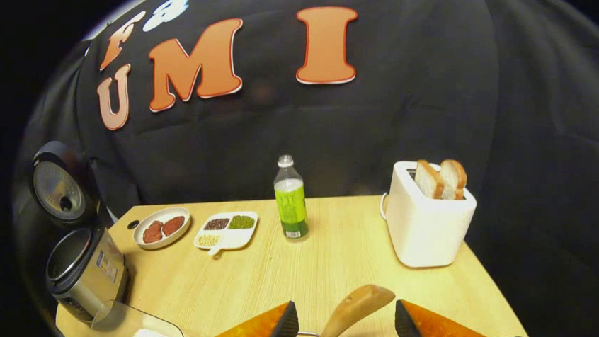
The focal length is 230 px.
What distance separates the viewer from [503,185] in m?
0.487

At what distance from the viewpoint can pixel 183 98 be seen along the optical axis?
64.6cm

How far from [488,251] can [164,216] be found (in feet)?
3.626

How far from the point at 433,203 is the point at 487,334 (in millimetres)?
277

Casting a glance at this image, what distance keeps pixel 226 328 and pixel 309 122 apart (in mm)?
603

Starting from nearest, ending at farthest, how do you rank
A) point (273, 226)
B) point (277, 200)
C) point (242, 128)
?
point (277, 200)
point (273, 226)
point (242, 128)

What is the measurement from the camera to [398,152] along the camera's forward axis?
0.646 meters

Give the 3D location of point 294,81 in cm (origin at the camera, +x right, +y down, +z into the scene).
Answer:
(-2.6, -28.4, 61.1)

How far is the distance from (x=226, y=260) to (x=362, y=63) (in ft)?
2.192

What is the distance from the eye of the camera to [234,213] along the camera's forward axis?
0.642 m

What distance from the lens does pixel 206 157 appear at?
73.0cm

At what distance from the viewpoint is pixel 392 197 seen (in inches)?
18.61

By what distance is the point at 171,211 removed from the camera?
2.216ft

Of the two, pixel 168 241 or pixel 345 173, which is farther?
pixel 345 173

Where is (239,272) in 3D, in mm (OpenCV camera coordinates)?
(-134, 234, 411)

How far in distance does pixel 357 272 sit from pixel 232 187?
0.538m

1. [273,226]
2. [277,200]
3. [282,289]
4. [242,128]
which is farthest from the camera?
[242,128]

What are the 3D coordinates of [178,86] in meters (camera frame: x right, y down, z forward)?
(-0.412, -0.320, 0.627)

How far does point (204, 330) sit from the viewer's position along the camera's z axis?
265 millimetres

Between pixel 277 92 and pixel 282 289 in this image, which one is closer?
pixel 282 289

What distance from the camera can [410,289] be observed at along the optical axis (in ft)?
1.011

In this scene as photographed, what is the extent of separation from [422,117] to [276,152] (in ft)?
1.501
